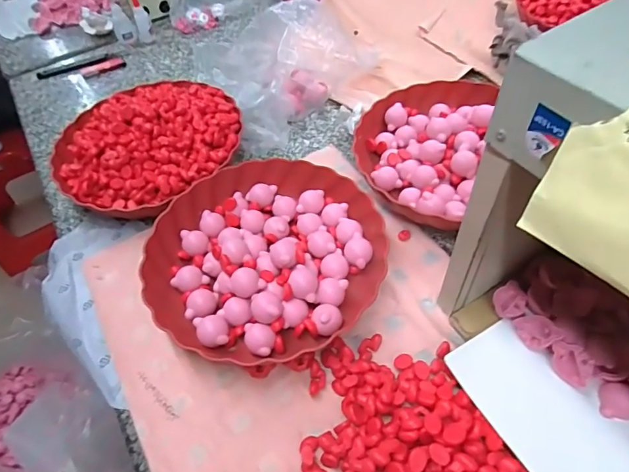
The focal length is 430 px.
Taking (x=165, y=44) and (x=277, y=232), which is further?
(x=165, y=44)

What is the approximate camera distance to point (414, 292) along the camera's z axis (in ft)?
1.476

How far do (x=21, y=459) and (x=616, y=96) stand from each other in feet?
3.826

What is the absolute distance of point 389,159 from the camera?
526mm

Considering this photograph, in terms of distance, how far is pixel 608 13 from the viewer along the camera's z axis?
23.0 cm

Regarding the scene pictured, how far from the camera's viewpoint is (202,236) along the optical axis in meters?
0.487

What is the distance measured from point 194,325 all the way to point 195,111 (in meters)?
0.287

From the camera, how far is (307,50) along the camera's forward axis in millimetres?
567

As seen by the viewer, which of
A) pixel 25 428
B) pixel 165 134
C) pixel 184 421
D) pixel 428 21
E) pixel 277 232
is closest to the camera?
pixel 184 421

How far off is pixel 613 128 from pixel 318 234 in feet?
1.008

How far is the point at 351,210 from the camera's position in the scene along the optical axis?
1.611 ft

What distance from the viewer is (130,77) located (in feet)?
2.411

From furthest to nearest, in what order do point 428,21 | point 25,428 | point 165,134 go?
point 25,428
point 428,21
point 165,134

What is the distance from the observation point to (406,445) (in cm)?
33.9

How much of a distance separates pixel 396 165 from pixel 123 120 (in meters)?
0.344

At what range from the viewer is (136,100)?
21.84 inches

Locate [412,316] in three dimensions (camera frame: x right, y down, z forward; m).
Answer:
(0.097, 0.080, 0.435)

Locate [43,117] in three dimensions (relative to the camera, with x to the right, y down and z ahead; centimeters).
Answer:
(-43.0, -18.8, 67.9)

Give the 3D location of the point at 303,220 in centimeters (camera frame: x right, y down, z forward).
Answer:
(-1.3, -1.8, 49.0)

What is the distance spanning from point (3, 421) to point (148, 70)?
849 millimetres

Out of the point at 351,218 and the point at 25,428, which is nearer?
the point at 351,218

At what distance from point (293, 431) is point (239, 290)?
13.6 centimetres

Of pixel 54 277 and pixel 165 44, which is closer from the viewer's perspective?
pixel 54 277
